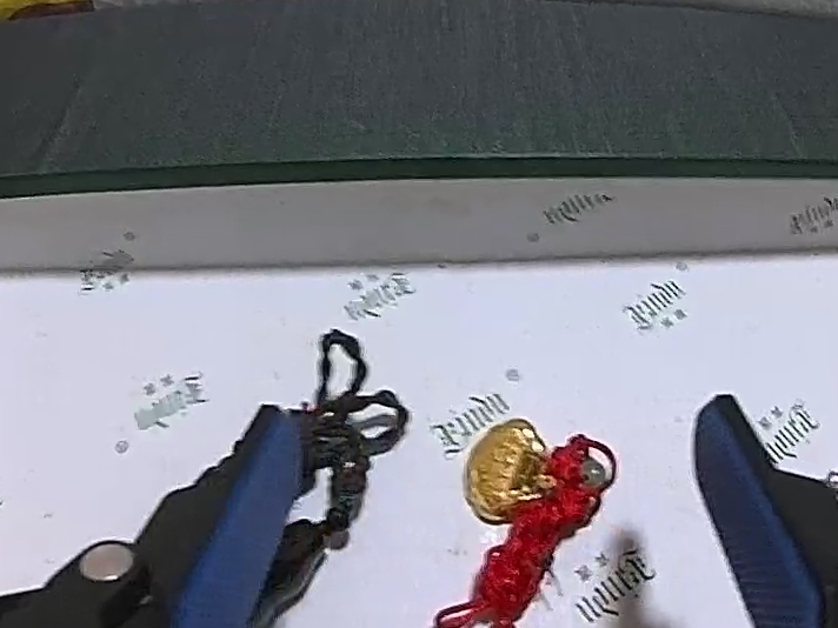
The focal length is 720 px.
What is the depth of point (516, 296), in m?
0.184
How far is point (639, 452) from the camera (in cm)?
15.7
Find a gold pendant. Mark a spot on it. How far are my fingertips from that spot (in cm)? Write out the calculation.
Where the fingertips would meet: at (496, 422), depth ≈ 13.1 cm
Gold pendant: at (505, 475), depth ≈ 14.3 cm
Ahead = object depth - fingertip depth = 14.3 - 13.1 = 1.2 cm
Right of the fingertips ≈ 0.2 cm
Down from the fingertips ≈ 1.5 cm
Straight-line distance = sqrt(ahead^2 + right^2 + down^2) = sqrt(1.2^2 + 0.2^2 + 1.5^2) = 1.9 cm
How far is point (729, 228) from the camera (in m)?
0.192
